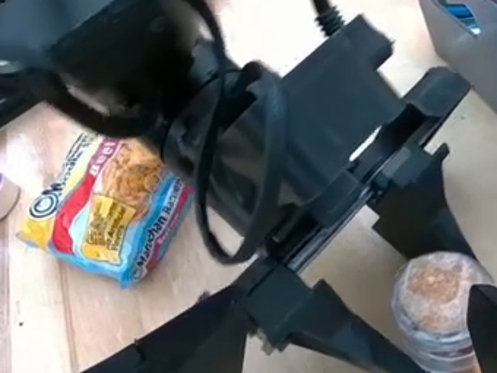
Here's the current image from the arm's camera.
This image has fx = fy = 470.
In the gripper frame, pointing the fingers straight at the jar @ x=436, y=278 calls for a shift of 34 millimeters to the right and 23 millimeters down.
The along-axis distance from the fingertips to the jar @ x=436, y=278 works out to 56 millimeters.
